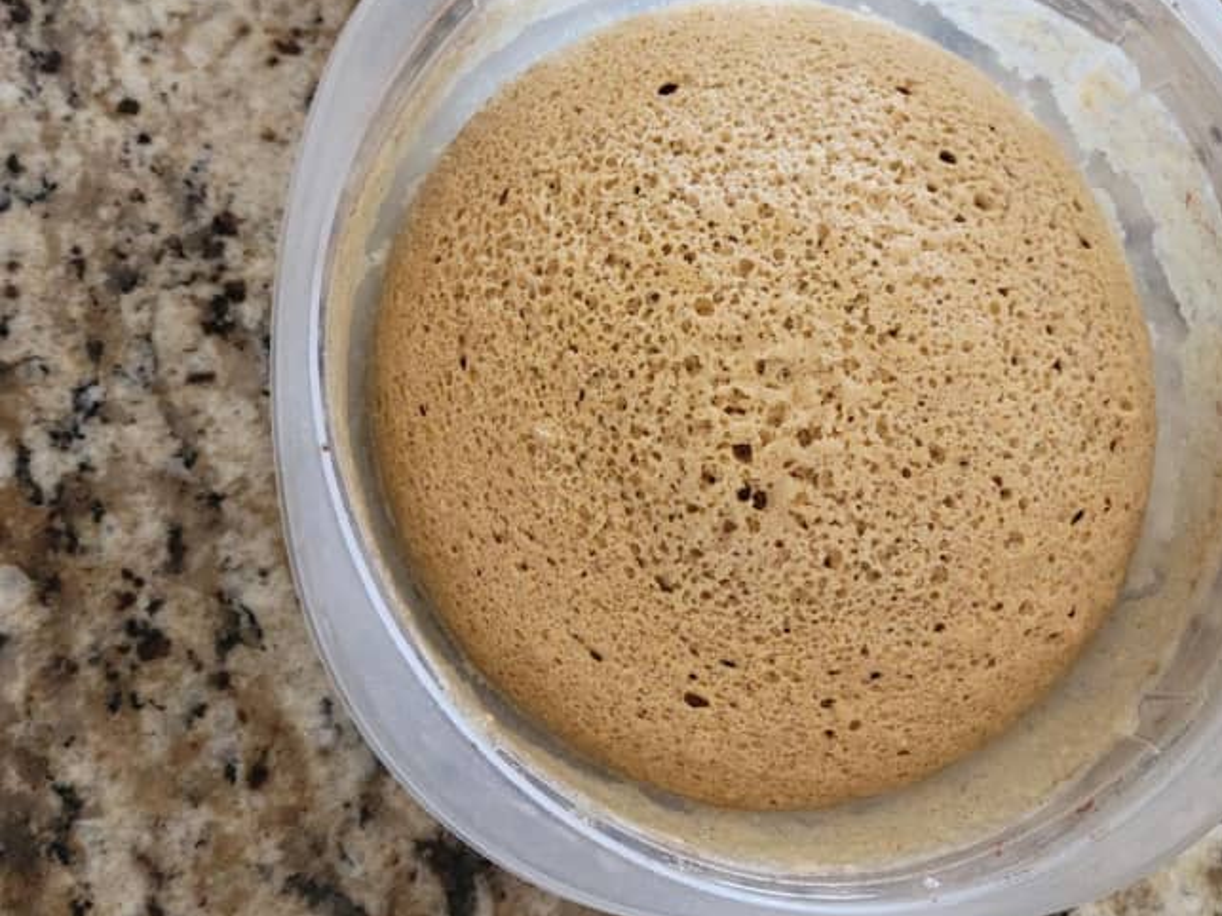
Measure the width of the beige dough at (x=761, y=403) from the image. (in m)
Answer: ~0.165 meters
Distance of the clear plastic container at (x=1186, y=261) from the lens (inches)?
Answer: ~23.2 inches
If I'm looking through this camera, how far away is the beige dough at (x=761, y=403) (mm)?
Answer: ~536 millimeters
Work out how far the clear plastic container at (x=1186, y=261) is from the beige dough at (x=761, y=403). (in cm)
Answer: ~11.3 centimeters
